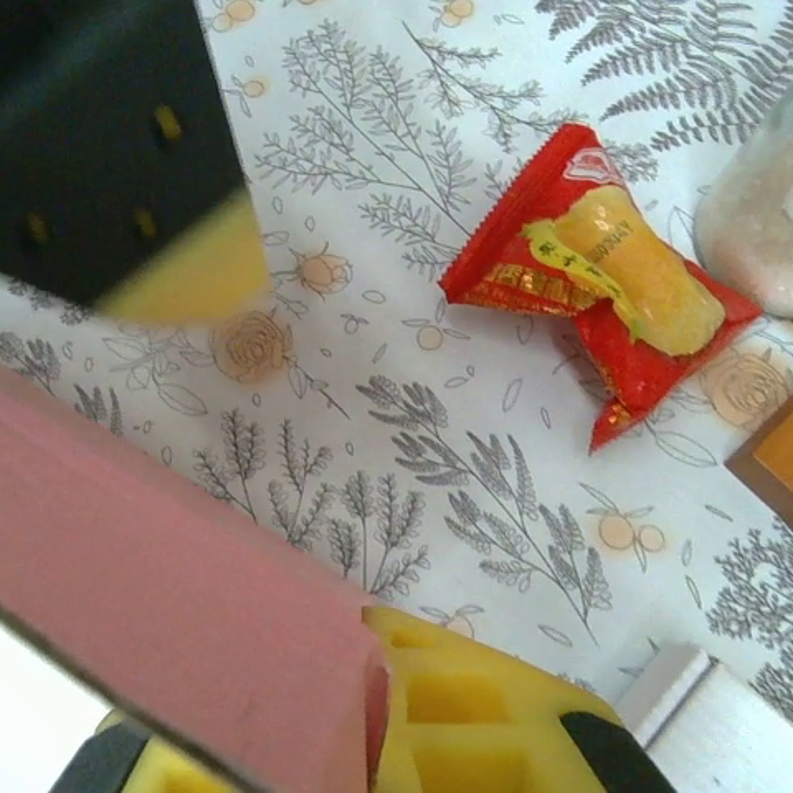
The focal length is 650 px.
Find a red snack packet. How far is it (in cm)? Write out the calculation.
Pixel: (564, 246)
Opposite edges: (503, 197), (677, 384)
Span in pixels = sqrt((677 - 503)^2 + (384 - 197)^2) = 255 px
True span: about 8.2 cm
Distance = focal length * true span / span in pixels = 650 * 8.2 / 255 = 20.9 cm
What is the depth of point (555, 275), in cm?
19.2
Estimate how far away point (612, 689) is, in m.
0.20
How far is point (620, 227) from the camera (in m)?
0.20
